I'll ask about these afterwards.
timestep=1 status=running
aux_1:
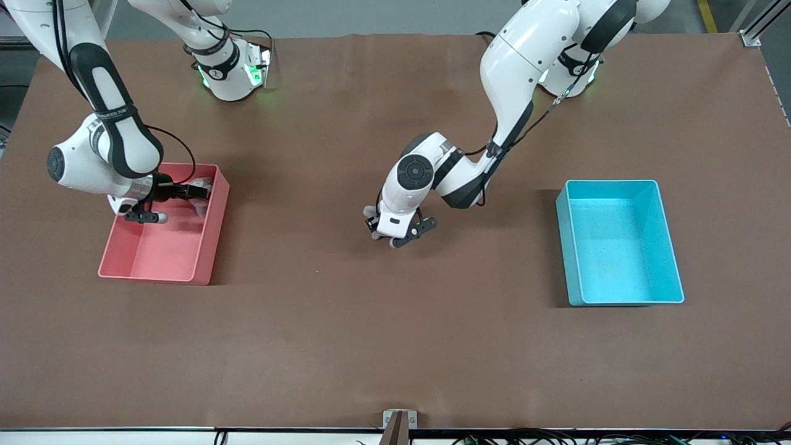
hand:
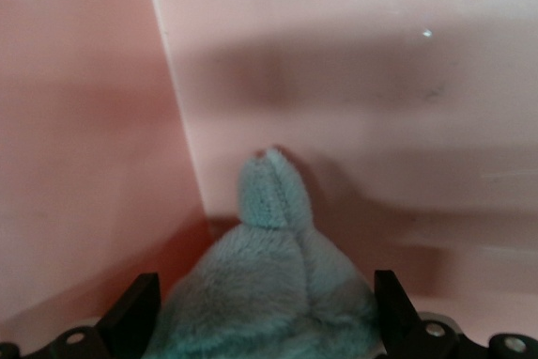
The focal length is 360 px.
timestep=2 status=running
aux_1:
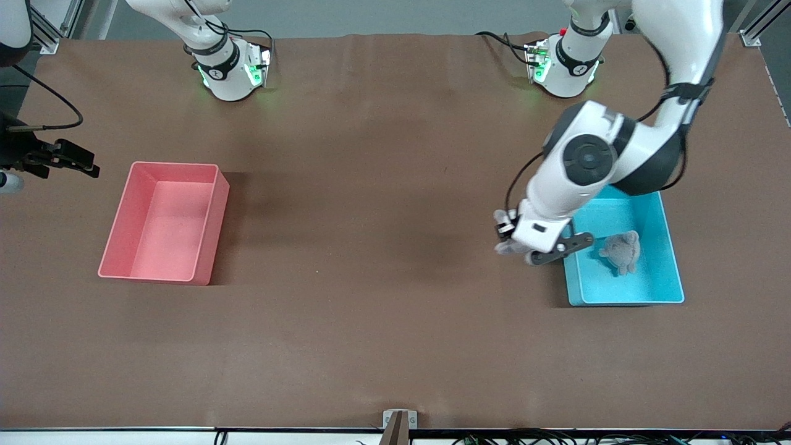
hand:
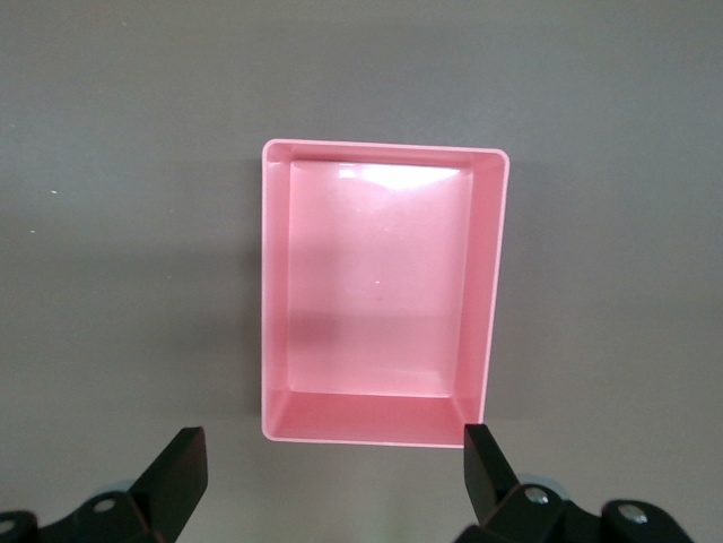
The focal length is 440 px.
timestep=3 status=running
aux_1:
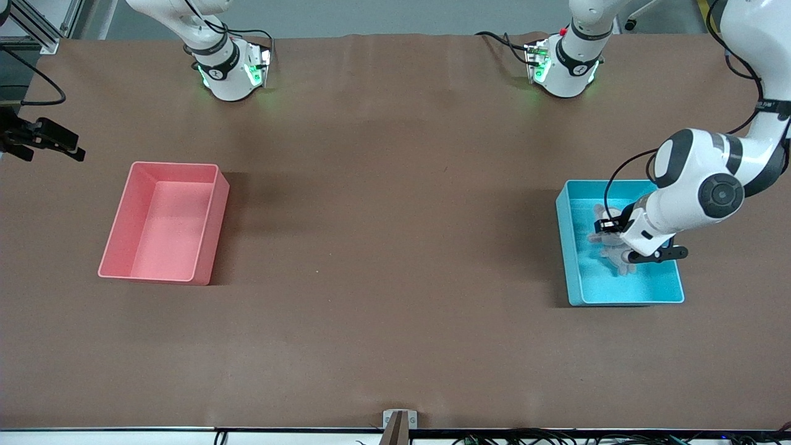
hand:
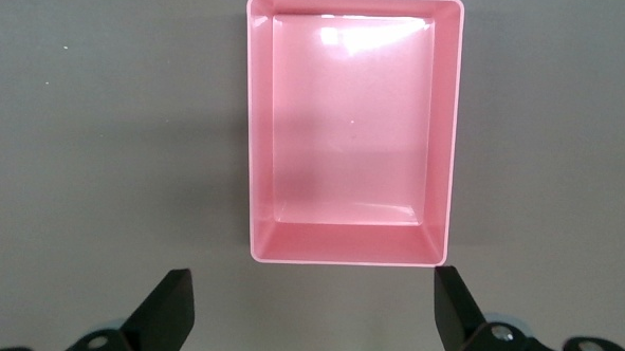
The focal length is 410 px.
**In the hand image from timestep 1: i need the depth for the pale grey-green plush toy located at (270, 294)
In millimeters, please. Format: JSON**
{"answer_mm": 130}

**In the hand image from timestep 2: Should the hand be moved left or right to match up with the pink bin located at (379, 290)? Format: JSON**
{"answer": "right"}

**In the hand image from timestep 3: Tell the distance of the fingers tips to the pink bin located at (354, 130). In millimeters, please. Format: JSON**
{"answer_mm": 415}

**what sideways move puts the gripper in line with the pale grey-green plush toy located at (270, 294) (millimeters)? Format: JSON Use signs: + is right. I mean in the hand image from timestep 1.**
{"right_mm": 3}

